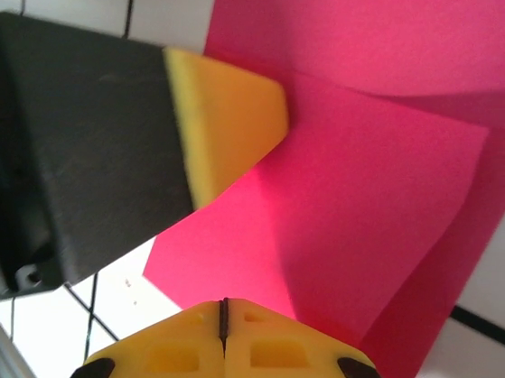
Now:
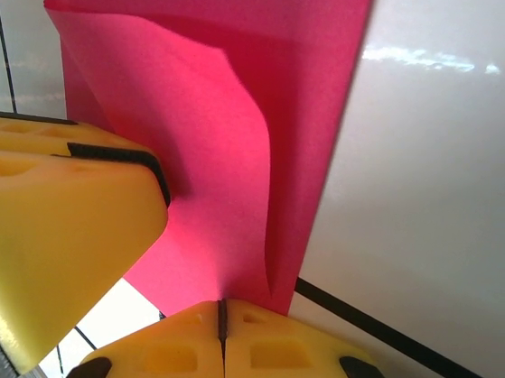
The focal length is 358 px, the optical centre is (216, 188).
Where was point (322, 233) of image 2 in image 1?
[501, 269]
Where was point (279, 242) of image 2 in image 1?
[446, 273]
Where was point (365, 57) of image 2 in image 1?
out of view
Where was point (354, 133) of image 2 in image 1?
out of view
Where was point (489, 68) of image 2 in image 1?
out of view
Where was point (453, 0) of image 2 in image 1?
out of view
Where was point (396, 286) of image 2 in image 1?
out of view
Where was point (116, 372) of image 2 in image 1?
on the gripper
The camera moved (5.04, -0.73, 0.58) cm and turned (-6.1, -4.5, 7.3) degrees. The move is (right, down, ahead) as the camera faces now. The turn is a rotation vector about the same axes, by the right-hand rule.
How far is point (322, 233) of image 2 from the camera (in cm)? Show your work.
Match in image 1: (501, 269)
Lens distortion: small
With the camera's turn undone = (501, 269) rotated by (6.1, 4.5, -7.3) degrees = (552, 194)
Parallax in x = 552 − 322 = 230 px
Pixels from centre = 552 − 216 = 336 px
Depth = (focal length × move right − pixels from centre × move ahead) ÷ parallax = (358 × 5.04 − 336 × 0.58) ÷ 230 = (1804.32 − 194.88) ÷ 230 = 1609.44 ÷ 230 = 7.0 cm
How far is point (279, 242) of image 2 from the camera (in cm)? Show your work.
Match in image 1: (446, 273)
Lens distortion: small
With the camera's turn undone = (446, 273) rotated by (6.1, 4.5, -7.3) degrees = (491, 205)
Parallax in x = 491 − 279 = 212 px
Pixels from centre = 491 − 216 = 275 px
Depth = (focal length × move right − pixels from centre × move ahead) ÷ parallax = (358 × 5.04 − 275 × 0.58) ÷ 212 = (1804.32 − 159.5) ÷ 212 = 1644.82 ÷ 212 = 7.8 cm
